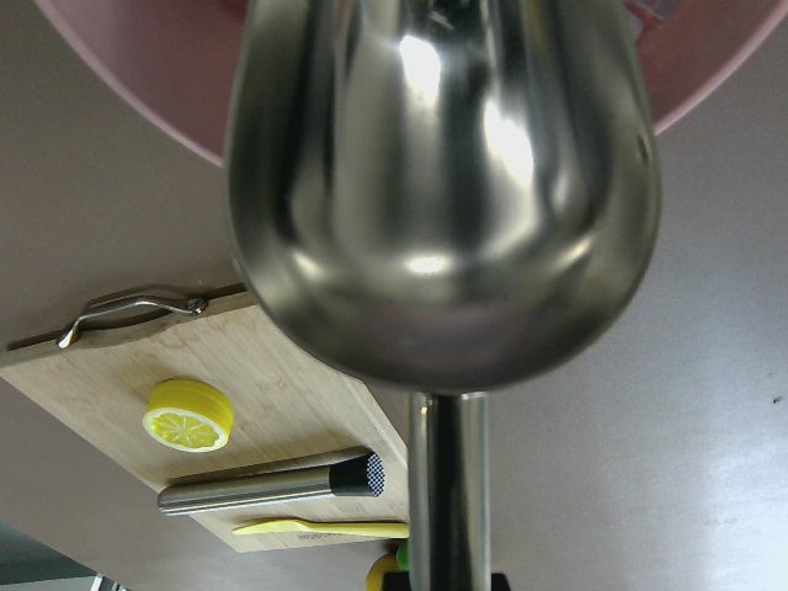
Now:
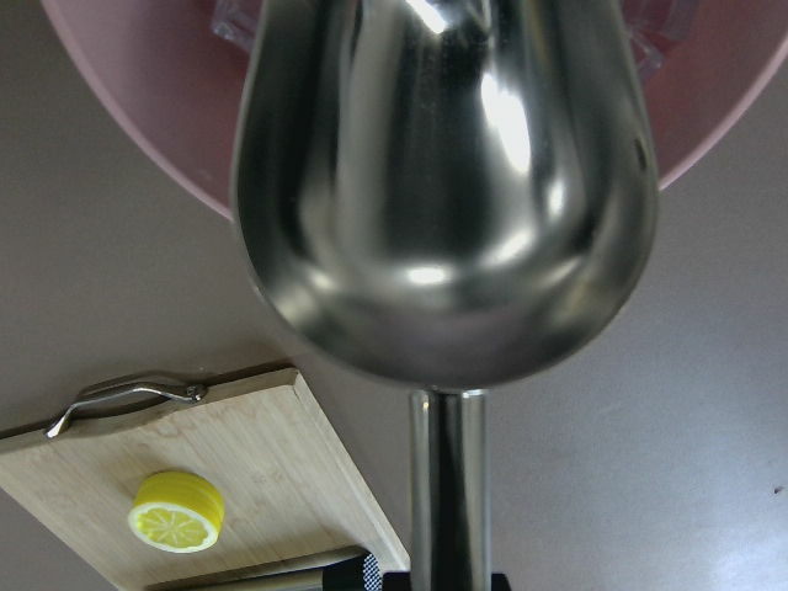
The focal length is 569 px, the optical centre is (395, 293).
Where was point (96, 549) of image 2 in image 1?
[118, 448]
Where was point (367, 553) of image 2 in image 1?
[371, 453]
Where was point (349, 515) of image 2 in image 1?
[352, 419]
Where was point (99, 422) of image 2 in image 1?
[106, 333]
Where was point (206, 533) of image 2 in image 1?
[217, 436]
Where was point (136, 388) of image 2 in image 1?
[138, 301]
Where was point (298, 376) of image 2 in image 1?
hidden
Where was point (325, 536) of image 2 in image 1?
[331, 438]
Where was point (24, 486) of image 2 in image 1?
[43, 392]
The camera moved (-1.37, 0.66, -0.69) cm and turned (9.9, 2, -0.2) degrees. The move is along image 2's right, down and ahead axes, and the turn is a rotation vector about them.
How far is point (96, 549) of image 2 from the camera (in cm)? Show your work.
Same point in image 1: (118, 448)
Lens distortion: small
Without the rotation = (118, 448) rotated by (-9.9, -2, 0.2) degrees = (73, 563)
Disparity in x = 73 − 96 = -23 px
Pixels from centre = 73 − 395 = -322 px
Depth = (focal length × move right − pixels from centre × move ahead) / disparity = (569 × (-1.37) − (-322) × (-0.69)) / (-23) = (-779.53 − 222.18) / (-23) = -1001.71 / (-23) = 43.6 cm
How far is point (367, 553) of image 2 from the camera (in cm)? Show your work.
Same point in image 1: (371, 453)
Lens distortion: small
Without the rotation = (371, 453) rotated by (-9.9, -2, 0.2) degrees = (348, 566)
Disparity in x = 348 − 367 = -19 px
Pixels from centre = 348 − 395 = -47 px
Depth = (focal length × move right − pixels from centre × move ahead) / disparity = (569 × (-1.37) − (-47) × (-0.69)) / (-19) = (-779.53 − 32.43) / (-19) = -811.96 / (-19) = 42.7 cm
